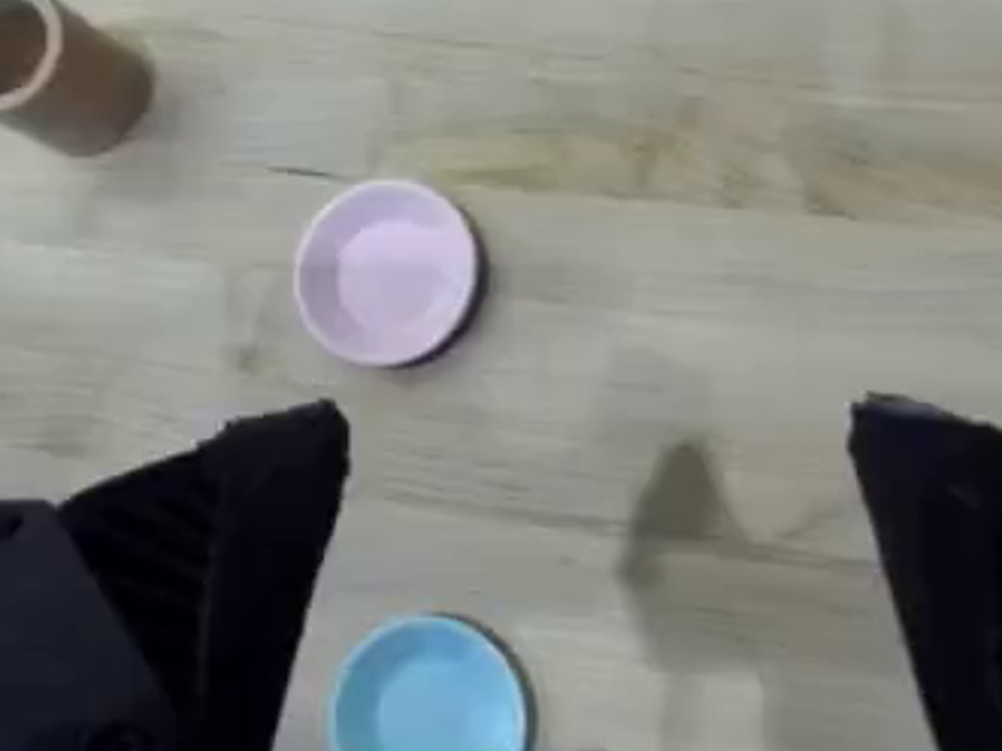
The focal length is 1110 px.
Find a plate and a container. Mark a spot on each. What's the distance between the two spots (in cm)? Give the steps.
Plate: pixel (392, 271), depth ≈ 46.4 cm
Container: pixel (49, 71), depth ≈ 44.9 cm
Offset in the image plane ≈ 15.8 cm
Depth offset = 46.4 − 44.9 = 1.5 cm
Total distance = √(offset in the image plane² + depth offset²) = √(15.8² + 1.5²) = 15.9 cm
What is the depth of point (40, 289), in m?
0.50
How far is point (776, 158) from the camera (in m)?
0.45
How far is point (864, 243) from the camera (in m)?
0.44
